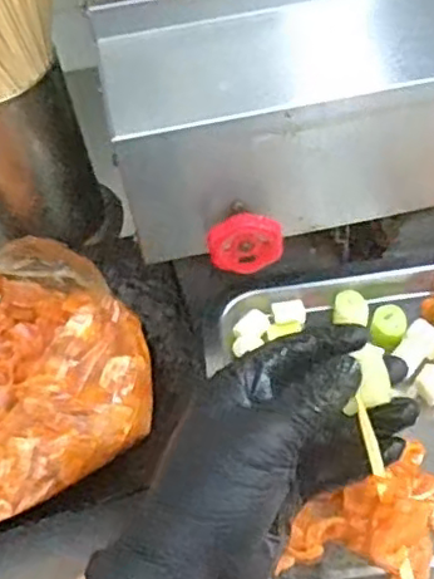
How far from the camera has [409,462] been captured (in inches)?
17.59

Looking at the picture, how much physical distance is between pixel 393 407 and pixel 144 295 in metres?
0.236

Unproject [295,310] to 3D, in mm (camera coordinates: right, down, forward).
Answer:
(57, 15, 541)

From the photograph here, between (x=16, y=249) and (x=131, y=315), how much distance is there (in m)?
0.091

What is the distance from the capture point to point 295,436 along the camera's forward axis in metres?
0.341

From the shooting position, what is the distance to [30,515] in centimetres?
44.2

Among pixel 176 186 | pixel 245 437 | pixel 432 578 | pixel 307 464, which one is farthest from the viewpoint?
pixel 176 186

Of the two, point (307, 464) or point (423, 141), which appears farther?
point (423, 141)

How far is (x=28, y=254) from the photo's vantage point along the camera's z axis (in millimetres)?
523

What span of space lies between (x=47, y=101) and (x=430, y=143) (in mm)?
290

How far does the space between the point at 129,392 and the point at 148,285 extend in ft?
0.366

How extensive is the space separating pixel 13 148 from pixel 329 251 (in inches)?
9.80

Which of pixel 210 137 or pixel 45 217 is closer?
pixel 210 137

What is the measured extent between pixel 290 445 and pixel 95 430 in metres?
0.146

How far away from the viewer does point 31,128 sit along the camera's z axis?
52.0 centimetres

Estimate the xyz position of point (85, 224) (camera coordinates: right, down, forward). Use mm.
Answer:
(-107, -54, 609)

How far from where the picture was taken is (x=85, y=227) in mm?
610

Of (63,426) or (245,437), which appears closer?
(245,437)

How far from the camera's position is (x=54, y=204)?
0.568 m

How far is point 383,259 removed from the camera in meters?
0.567

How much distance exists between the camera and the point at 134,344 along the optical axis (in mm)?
488

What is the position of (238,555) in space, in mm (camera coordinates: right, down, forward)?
(10, 115, 332)

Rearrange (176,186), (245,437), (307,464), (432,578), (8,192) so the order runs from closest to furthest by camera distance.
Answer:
(245,437) → (307,464) → (432,578) → (176,186) → (8,192)
